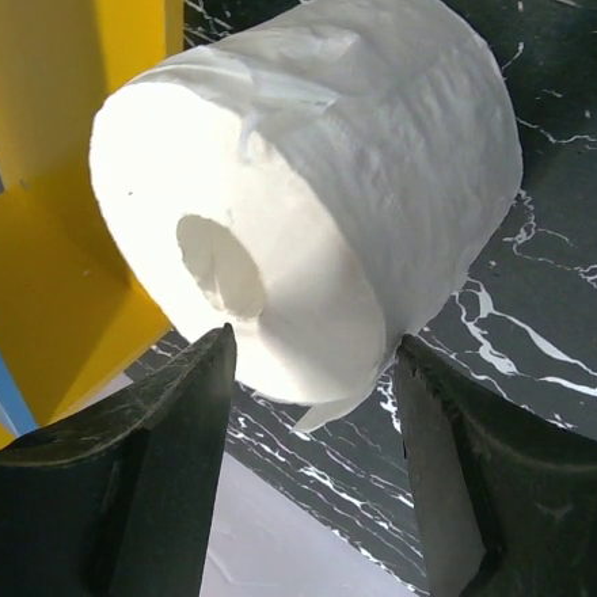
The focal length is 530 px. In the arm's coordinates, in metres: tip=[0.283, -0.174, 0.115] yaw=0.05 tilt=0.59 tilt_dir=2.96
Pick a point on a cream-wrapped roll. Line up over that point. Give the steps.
Cream-wrapped roll: pixel (305, 177)
Going straight down, the gripper lands at: (312, 342)
Error right in the picture: about -0.001 m
Error up in the picture: about 0.053 m
Picture right, in the arm's axes = (cos(yaw), sin(yaw)) = (cos(0.05), sin(0.05)) = (0.999, 0.050)
Picture up, in the arm's axes = (-sin(yaw), cos(yaw)) = (-0.050, 0.999)
Move = error right * picture right + error up * picture up = -0.001 * (0.999, 0.050) + 0.053 * (-0.050, 0.999) = (-0.004, 0.053) m
Goal = tip + move = (0.283, -0.174) + (-0.004, 0.053) = (0.279, -0.121) m
Distance to move = sqrt((-0.004)^2 + 0.053^2) = 0.053 m
Lined up to begin with (within 0.02 m)? 0.053 >= 0.02, so no
